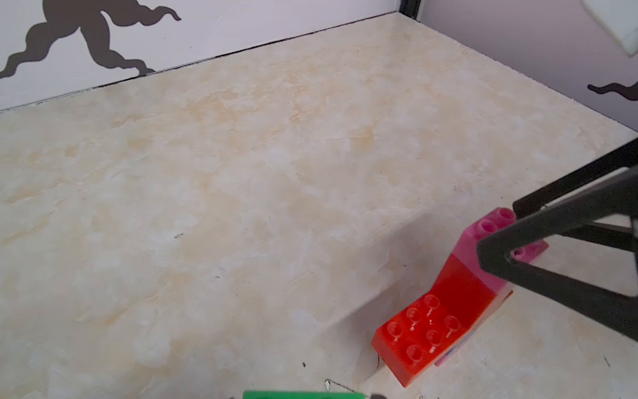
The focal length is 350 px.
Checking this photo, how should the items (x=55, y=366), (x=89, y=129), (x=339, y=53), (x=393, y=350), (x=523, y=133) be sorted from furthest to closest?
(x=339, y=53)
(x=523, y=133)
(x=89, y=129)
(x=55, y=366)
(x=393, y=350)

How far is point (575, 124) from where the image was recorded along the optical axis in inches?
19.86

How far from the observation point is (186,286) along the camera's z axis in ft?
0.925

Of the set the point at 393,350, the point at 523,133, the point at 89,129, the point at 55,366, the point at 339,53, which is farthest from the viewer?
the point at 339,53

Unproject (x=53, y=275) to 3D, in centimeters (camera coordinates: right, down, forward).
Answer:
(-22.1, 5.9, 27.6)

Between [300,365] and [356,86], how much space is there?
15.26 inches

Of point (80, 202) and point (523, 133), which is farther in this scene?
point (523, 133)

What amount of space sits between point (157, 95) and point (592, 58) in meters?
0.653

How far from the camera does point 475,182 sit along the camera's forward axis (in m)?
0.406

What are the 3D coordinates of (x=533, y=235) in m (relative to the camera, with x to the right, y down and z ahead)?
(0.094, 0.015, 0.162)

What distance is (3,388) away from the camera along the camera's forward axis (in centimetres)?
21.6

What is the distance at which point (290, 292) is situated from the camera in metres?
0.288

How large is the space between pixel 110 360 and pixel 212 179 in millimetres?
188

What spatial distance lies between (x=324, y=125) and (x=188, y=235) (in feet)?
0.722

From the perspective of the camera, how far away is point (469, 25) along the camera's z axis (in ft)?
2.370

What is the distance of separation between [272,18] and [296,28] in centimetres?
5.8

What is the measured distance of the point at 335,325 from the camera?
0.897 ft

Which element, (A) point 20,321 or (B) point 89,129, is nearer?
(A) point 20,321

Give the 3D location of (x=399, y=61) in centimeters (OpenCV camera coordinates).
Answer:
(12.5, -20.2, 58.7)

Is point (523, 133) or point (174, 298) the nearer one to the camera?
point (174, 298)

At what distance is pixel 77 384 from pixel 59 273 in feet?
0.316

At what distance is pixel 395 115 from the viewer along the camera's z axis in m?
0.483

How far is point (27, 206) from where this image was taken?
0.321m
